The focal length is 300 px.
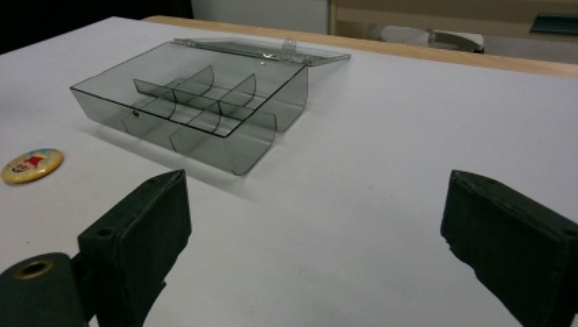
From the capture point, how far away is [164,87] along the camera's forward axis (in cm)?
30.5

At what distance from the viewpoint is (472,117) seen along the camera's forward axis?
0.270 m

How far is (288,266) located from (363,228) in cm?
5.3

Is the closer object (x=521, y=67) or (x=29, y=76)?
(x=521, y=67)

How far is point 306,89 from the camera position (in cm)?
27.8

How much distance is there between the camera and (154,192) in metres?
0.075

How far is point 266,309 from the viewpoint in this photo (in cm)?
15.2

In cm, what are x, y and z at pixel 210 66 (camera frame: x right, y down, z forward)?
(-8.6, -10.7, 32.7)

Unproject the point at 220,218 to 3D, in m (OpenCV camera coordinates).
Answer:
(-0.046, 0.037, 0.200)

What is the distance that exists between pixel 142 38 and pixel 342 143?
16.87 inches

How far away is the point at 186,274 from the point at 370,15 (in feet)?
4.922

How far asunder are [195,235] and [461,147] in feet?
0.701

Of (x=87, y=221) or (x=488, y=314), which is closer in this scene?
(x=488, y=314)

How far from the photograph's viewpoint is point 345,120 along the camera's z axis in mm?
279

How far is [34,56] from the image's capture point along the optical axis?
46.9cm

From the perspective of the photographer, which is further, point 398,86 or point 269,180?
point 398,86

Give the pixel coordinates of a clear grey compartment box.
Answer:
(194, 102)

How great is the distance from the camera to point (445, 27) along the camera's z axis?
129.8cm
